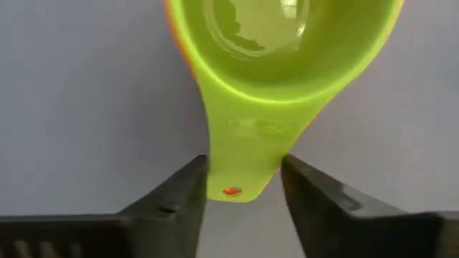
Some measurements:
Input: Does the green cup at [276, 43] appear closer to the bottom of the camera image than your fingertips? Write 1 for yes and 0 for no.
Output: 0
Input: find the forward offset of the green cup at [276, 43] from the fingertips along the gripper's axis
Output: about 12 mm
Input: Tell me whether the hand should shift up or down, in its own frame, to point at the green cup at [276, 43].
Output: up
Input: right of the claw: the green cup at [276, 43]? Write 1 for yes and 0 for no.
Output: 1
